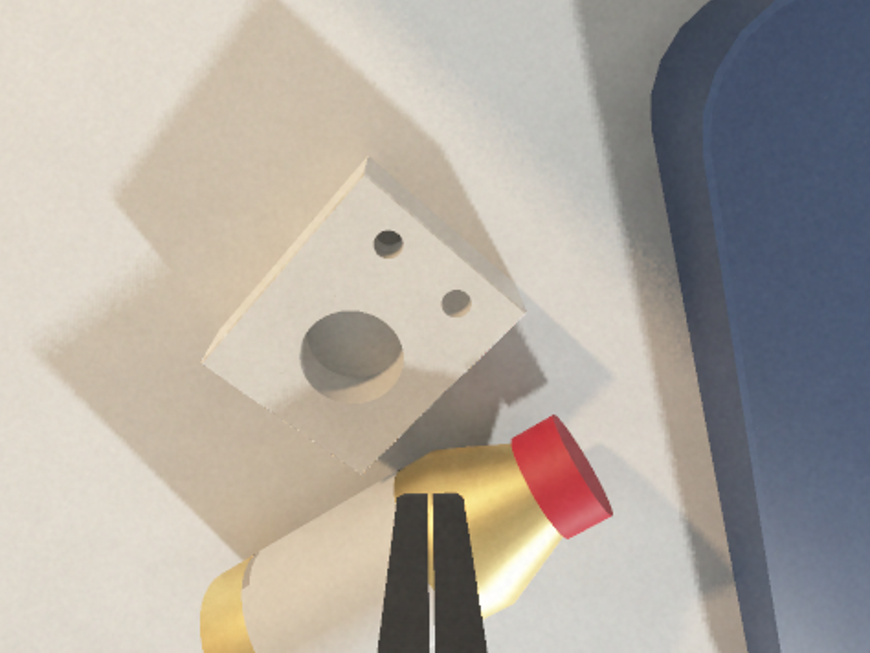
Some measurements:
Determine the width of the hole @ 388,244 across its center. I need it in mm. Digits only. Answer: 7
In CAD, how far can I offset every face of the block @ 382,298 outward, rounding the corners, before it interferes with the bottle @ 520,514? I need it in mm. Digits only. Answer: 6
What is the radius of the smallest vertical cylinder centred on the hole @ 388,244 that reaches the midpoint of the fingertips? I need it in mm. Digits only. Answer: 22
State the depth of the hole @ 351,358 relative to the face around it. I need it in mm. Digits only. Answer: 14
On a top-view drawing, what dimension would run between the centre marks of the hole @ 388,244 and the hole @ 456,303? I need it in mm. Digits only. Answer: 22
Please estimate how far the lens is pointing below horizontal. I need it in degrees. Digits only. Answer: 66
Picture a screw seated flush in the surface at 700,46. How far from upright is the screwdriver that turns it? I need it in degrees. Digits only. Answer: 90
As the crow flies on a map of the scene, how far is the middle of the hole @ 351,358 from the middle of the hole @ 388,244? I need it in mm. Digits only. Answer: 31
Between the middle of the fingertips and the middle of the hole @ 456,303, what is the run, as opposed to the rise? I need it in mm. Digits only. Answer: 11
